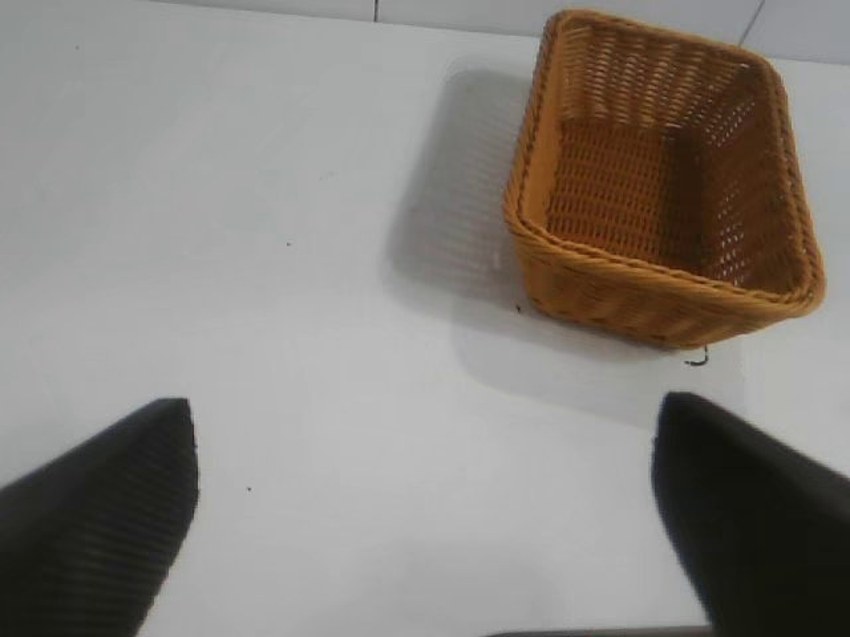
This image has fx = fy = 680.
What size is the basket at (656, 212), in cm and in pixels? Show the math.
Actual span ~ 19.3 cm
Opposite edges: (516, 151), (811, 223)
Span in pixels = sqrt((811 - 516)**2 + (223 - 151)**2) = 304 px
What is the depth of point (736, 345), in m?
0.478
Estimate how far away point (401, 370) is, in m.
0.427
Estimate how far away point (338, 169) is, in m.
0.542
